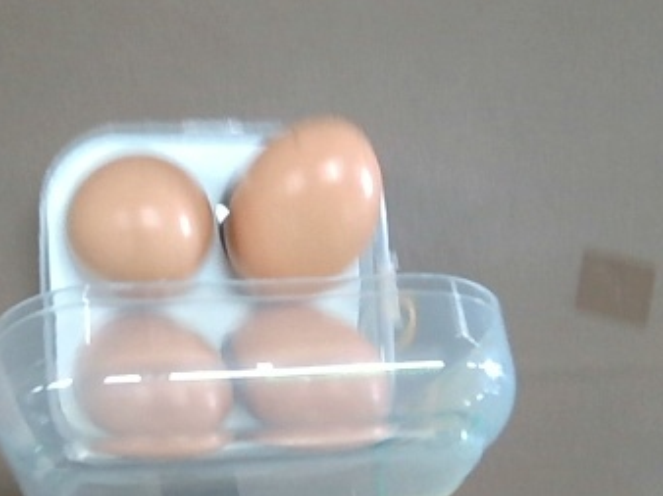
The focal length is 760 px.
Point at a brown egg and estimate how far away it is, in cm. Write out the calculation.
Pixel: (306, 206)
Edge pixels: (303, 120), (303, 275)
Span in pixels = 275 - 120 = 155 px
Actual span: about 4.5 cm
Distance = focal length * actual span / span in pixels = 760 * 4.5 / 155 = 22.1 cm
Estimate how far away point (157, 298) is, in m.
0.224
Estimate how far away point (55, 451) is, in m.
0.190
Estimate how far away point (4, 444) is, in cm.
19.6
